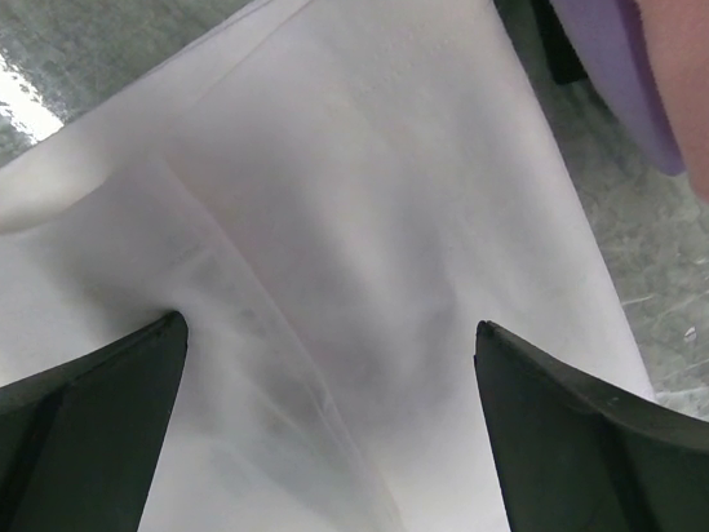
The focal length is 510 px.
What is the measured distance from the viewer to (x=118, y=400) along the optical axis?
0.106 meters

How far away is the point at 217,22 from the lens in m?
0.125

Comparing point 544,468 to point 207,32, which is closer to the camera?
point 544,468

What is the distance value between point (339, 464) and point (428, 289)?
0.078 metres

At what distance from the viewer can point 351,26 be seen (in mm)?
133

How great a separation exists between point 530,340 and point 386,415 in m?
0.061

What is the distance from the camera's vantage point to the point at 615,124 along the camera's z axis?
164 mm

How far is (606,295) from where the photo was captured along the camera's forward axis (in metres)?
0.192

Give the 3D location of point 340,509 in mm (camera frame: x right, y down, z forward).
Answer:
(-6, 99, 203)

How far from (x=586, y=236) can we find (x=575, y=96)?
1.97 inches

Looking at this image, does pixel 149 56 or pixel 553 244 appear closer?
pixel 149 56

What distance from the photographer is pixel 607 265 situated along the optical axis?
0.613 feet

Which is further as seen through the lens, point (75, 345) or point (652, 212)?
point (652, 212)

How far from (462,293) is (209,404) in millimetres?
94

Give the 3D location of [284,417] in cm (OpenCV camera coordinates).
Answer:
(-2.5, 5.4, 17.8)

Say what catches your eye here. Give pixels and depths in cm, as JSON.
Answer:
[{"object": "flat white cloth", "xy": [363, 216], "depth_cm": 15.5}]

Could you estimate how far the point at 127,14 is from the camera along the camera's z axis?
0.392 ft

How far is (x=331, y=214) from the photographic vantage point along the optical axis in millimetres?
152
